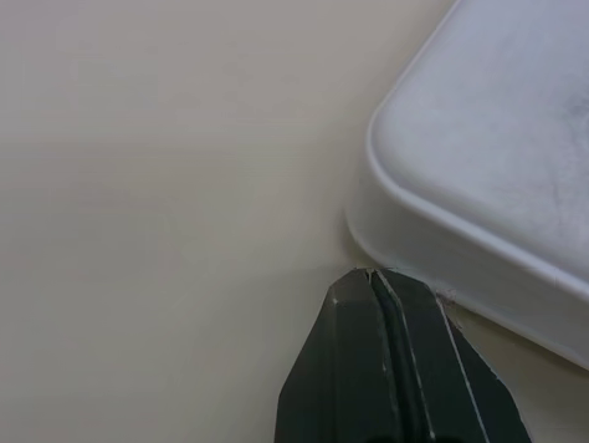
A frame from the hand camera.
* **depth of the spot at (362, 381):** 5.9 cm
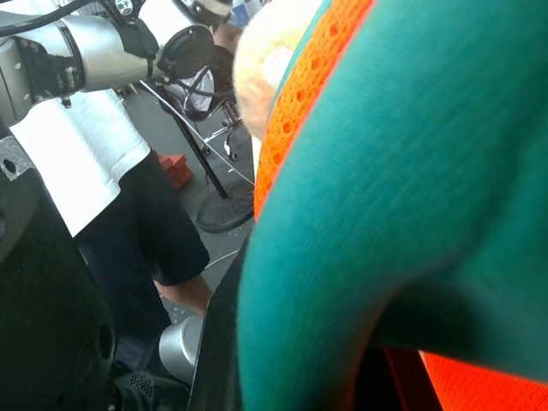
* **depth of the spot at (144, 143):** 65.1 cm
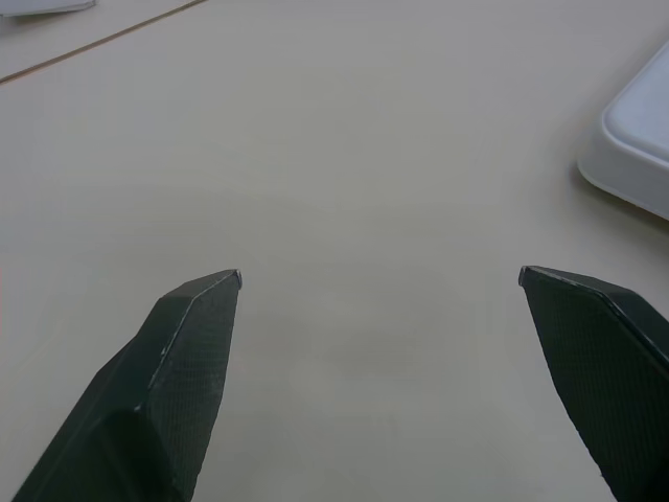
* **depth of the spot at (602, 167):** 17.0 cm
